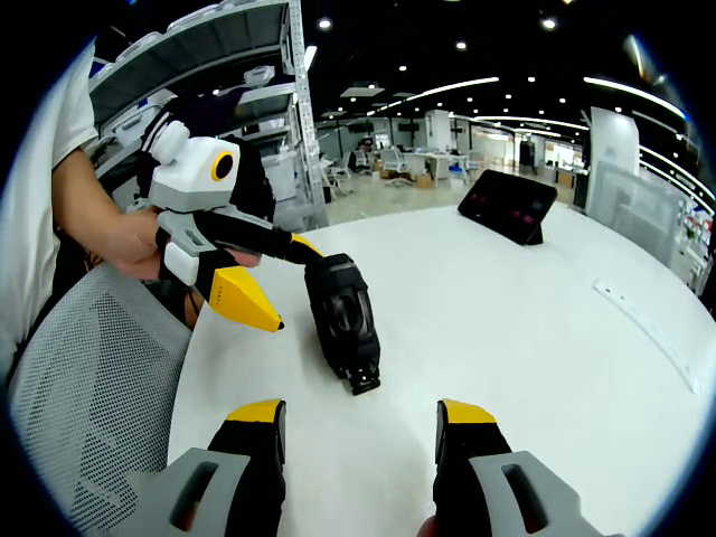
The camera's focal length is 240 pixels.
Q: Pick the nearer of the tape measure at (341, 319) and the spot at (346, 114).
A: tape measure at (341, 319)
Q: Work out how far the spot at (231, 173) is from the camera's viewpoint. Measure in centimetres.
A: 17.4
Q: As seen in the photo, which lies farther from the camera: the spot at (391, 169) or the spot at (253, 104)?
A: spot at (391, 169)
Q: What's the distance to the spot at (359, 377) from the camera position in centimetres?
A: 17.7
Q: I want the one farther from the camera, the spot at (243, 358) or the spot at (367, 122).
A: spot at (367, 122)
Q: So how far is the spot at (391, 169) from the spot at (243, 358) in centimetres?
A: 500.0
